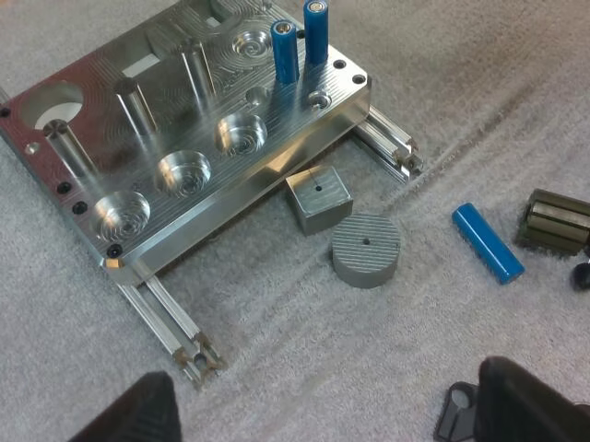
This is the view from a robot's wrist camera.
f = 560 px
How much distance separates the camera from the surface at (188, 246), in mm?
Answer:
409 millimetres
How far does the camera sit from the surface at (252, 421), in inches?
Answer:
14.6 inches
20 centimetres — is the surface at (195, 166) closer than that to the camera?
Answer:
Nope
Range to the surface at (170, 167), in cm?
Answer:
40.7 centimetres
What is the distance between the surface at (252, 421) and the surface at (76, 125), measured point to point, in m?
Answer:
0.253 metres
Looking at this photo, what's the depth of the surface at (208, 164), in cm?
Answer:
40.6 centimetres
